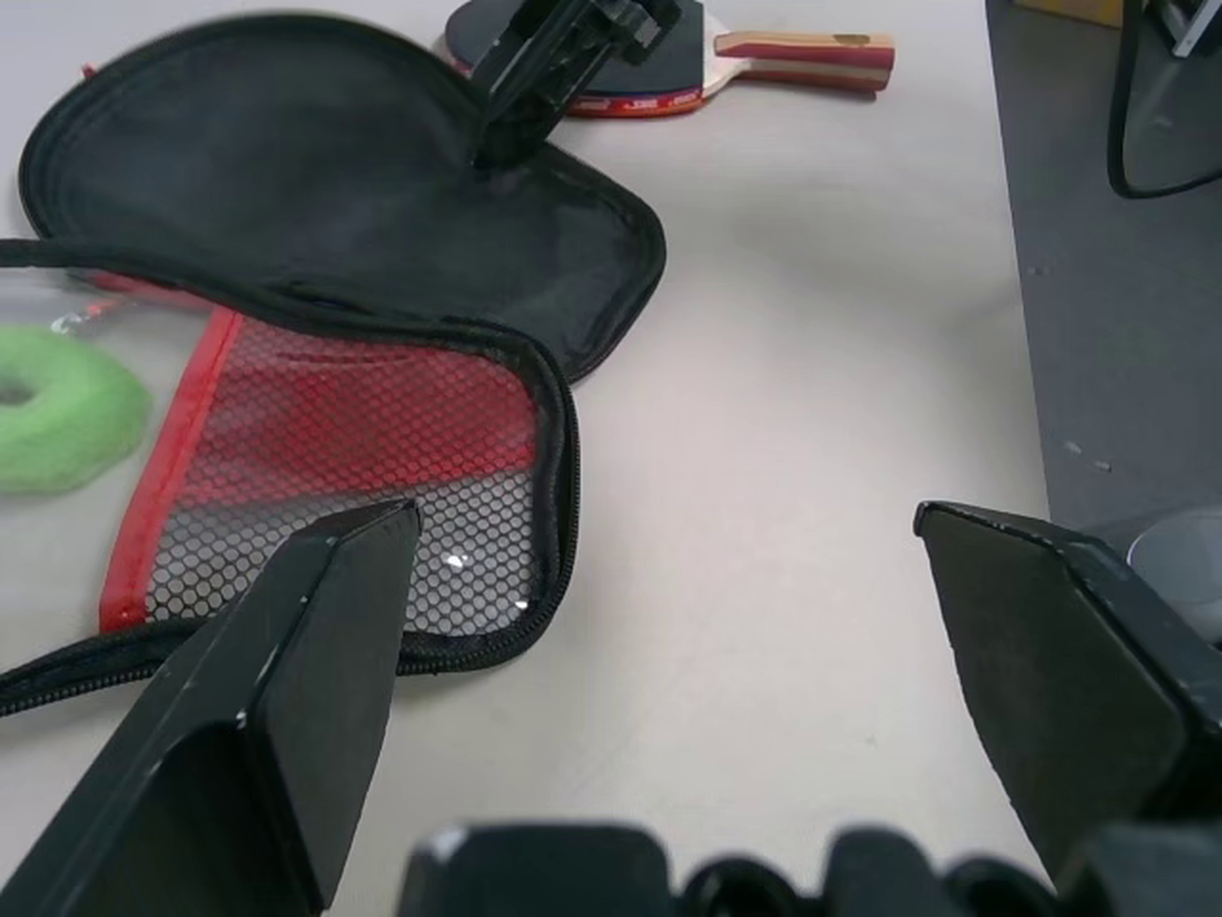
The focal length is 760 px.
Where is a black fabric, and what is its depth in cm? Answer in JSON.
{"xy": [218, 148], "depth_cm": 28.7}
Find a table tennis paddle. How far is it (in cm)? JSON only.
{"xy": [701, 56], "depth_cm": 36.4}
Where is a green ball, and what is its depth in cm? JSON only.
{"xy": [73, 409], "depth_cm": 20.9}
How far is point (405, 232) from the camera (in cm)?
28.1
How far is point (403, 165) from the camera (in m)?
0.30
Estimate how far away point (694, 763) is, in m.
0.18
